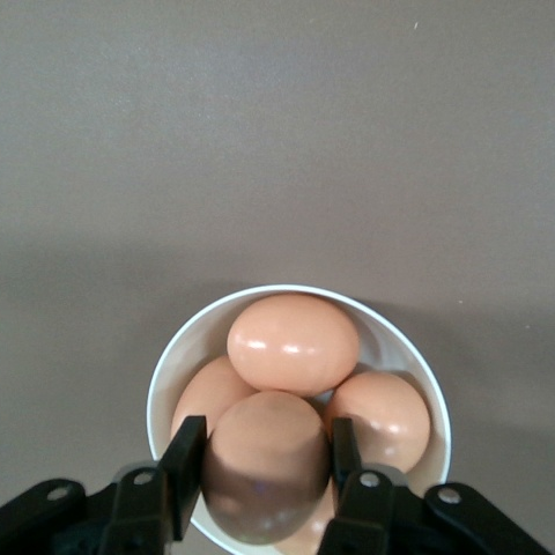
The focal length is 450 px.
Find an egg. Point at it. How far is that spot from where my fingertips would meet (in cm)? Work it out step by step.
Where the fingertips would meet: at (270, 442), depth ≈ 16.4 cm
Egg: at (293, 343), depth ≈ 16.7 cm
Forward = object depth - fingertip depth = 16.7 - 16.4 = 0.3 cm
Right of the fingertips ≈ 0.8 cm
Down from the fingertips ≈ -3.6 cm
Distance = √(forward² + right² + down²) = √(0.3² + 0.8² + (-3.6)²) = 3.7 cm
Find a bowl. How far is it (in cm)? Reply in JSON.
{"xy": [385, 352], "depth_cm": 18.6}
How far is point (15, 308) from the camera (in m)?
0.238
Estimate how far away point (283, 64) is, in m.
0.197
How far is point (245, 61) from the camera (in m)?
0.200
